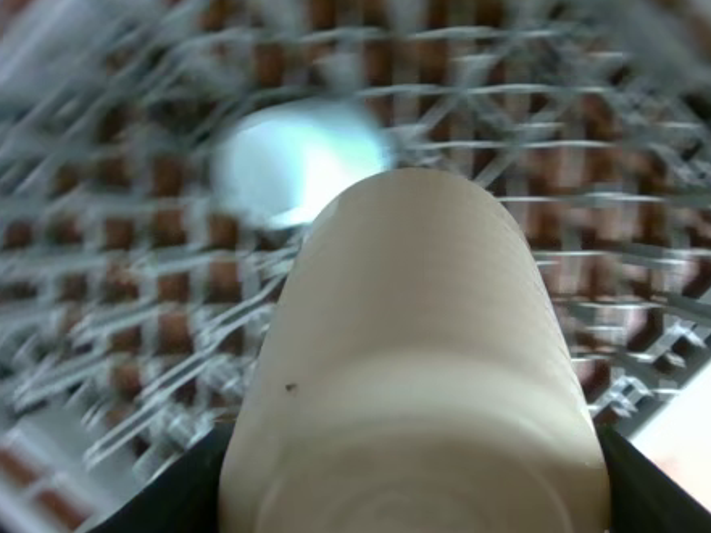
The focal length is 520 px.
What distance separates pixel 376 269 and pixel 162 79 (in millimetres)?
351

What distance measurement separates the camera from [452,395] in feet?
0.21

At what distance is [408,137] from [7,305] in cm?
31.8

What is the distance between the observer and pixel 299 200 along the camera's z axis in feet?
0.87

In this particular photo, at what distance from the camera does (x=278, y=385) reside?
0.235 ft

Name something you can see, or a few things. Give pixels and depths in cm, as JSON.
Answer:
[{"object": "small cream cup", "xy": [416, 343], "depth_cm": 6.8}]

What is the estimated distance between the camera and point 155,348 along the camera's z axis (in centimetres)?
40.2

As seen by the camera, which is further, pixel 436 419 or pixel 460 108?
pixel 460 108

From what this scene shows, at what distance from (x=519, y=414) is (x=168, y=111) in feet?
1.24

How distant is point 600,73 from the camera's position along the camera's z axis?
0.34 m

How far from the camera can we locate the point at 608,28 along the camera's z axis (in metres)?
0.33

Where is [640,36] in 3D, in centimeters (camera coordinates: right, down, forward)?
(18.1, -14.7, 31.2)

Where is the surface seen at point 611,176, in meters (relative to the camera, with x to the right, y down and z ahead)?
(0.181, -0.064, 0.351)

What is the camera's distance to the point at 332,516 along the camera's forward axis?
0.217 ft

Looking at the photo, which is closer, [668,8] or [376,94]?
[668,8]

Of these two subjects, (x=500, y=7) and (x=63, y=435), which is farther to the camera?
(x=63, y=435)

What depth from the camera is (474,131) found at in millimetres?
356

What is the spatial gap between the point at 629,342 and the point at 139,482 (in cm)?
36.6
